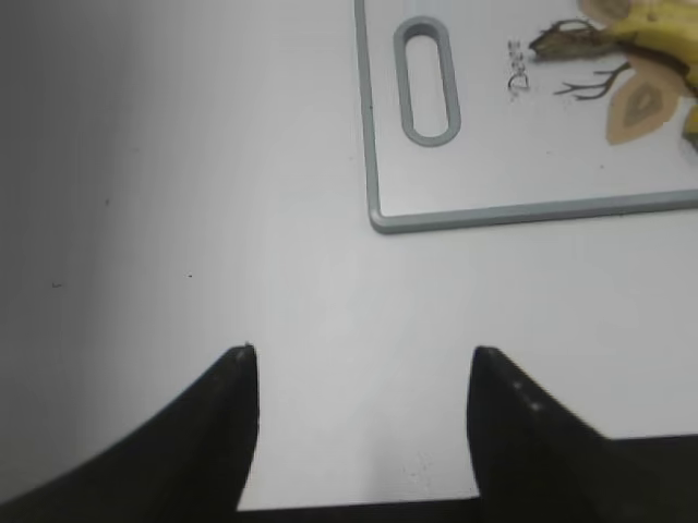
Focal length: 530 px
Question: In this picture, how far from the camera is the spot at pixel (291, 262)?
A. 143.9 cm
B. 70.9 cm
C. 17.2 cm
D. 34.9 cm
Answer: D. 34.9 cm

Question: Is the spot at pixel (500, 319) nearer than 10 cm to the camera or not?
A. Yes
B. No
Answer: B. No

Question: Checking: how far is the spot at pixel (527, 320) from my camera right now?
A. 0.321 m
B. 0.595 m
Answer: A. 0.321 m

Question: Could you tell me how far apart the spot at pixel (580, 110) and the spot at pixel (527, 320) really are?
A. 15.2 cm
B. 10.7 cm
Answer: A. 15.2 cm

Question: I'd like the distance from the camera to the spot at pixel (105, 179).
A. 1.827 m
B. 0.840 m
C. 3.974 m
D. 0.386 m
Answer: D. 0.386 m

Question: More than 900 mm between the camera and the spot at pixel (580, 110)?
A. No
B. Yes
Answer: A. No

